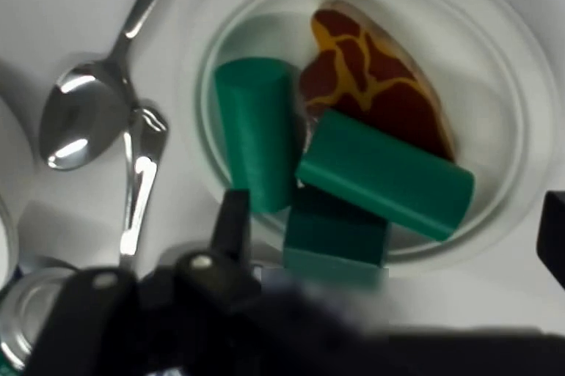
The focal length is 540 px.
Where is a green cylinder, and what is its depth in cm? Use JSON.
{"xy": [259, 133], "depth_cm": 21.3}
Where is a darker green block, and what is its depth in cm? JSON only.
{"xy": [335, 227], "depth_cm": 22.3}
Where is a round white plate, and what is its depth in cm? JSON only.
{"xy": [538, 103], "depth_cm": 20.1}
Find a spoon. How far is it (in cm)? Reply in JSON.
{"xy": [86, 111], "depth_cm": 25.0}
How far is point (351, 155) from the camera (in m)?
0.201
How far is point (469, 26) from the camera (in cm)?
18.9
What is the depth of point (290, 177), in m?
0.227
